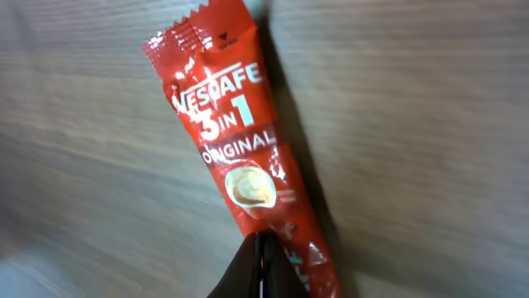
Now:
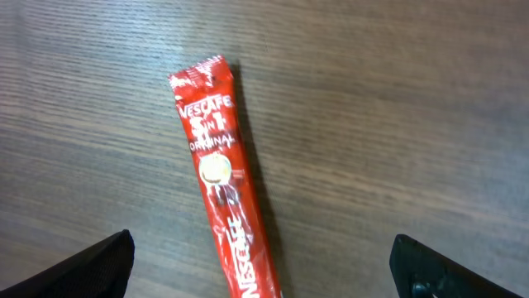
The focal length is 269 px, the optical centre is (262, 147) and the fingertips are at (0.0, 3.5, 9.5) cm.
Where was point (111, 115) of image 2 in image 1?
[128, 124]
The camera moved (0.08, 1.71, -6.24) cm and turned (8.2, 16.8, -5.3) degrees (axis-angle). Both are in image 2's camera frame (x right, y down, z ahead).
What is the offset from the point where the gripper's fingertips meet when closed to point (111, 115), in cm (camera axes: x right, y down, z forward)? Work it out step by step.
Same point in image 1: (128, 124)
Lens distortion: small
Without the rotation = (128, 124) rotated by (-8.2, -16.8, 5.3) degrees = (12, 143)
Parallax in x = 12 − 111 = -99 px
Pixels from centre = 12 − 262 = -250 px
Depth = (focal length × move right − pixels from centre × move ahead) ÷ parallax = (269 × 0.08 − (-250) × (-6.24)) ÷ (-99) = (21.52 − 1560) ÷ (-99) = -1538.48 ÷ (-99) = 15.5 cm
Right of the camera = (x − centre x) × depth ÷ focal length = (111 − 262) × 15.5 ÷ 269 = -8.7 cm
Down from the camera = (y − centre y) × depth ÷ focal length = (115 − 147) × 15.5 ÷ 269 = -1.8 cm
Offset = (right, down, depth) − fingertips = (-8.7, -1.8, 15.5) − (0.0, 3.5, 9.5) = (-8.7, -5.3, 6.0) cm
Between the fingers? no
